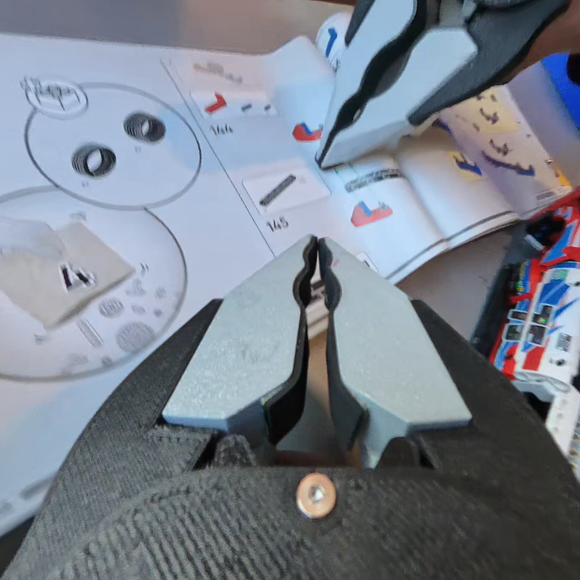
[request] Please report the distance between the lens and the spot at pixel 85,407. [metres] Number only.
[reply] 0.138
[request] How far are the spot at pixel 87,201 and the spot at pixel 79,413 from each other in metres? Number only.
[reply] 0.090
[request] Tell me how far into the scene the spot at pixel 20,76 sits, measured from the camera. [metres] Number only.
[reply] 0.170
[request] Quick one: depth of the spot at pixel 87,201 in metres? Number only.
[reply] 0.154
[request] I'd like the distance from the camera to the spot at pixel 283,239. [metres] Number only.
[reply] 0.184
